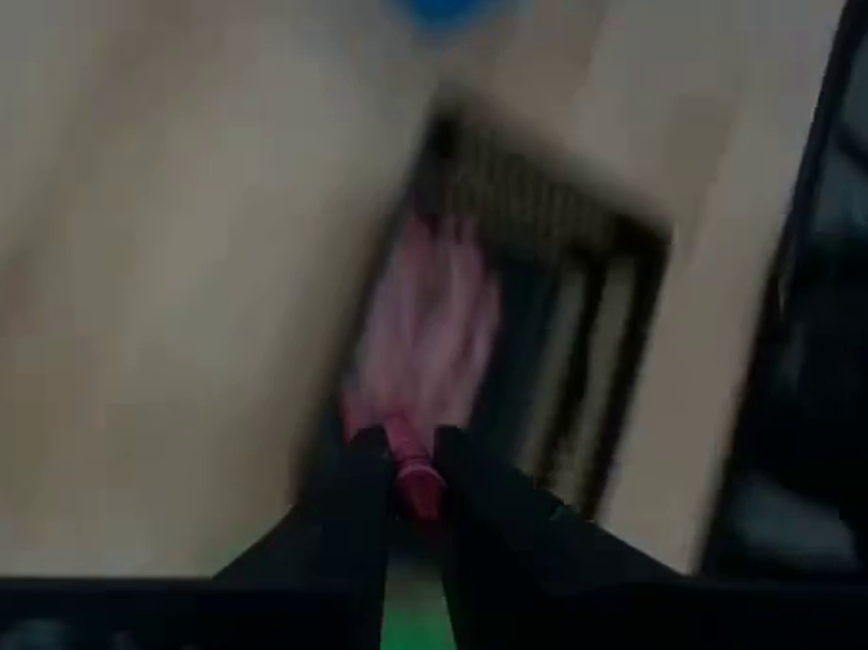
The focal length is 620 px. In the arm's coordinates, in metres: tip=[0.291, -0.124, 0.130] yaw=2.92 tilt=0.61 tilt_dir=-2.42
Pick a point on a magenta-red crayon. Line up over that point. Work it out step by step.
Magenta-red crayon: pixel (412, 476)
Spot straight below the gripper: (245, 445)
Error right in the picture: about -0.008 m (measured parallel to the ground, though from here the point appears right of the landing spot)
Error up in the picture: about -0.003 m
Picture right, in the arm's axes = (cos(yaw), sin(yaw)) = (cos(2.92), sin(2.92)) = (-0.976, 0.220)
Picture up, in the arm's axes = (-sin(yaw), cos(yaw)) = (-0.220, -0.976)
Move = error right * picture right + error up * picture up = -0.008 * (-0.976, 0.220) + (-0.003) * (-0.220, -0.976) = (0.008, 0.001) m
New position = tip + move = (0.291, -0.124) + (0.008, 0.001) = (0.299, -0.123) m
Length of the move = sqrt(0.008^2 + 0.001^2) = 0.008 m
Lined up to begin with (within 0.02 m)? 0.008 < 0.02, so yes
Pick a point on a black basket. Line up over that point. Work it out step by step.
Black basket: pixel (542, 364)
Spot straight below the gripper: (245, 445)
Error right in the picture: about 0.126 m
Error up in the picture: about 0.033 m
Picture right, in the arm's axes = (cos(yaw), sin(yaw)) = (cos(2.92), sin(2.92)) = (-0.976, 0.220)
Picture up, in the arm's axes = (-sin(yaw), cos(yaw)) = (-0.220, -0.976)
Move = error right * picture right + error up * picture up = 0.126 * (-0.976, 0.220) + 0.033 * (-0.220, -0.976) = (-0.130, -0.004) m
New position = tip + move = (0.291, -0.124) + (-0.130, -0.004) = (0.161, -0.128) m
Length of the move = sqrt((-0.130)^2 + (-0.004)^2) = 0.130 m
Lined up to begin with (within 0.02 m)? 0.130 >= 0.02, so no
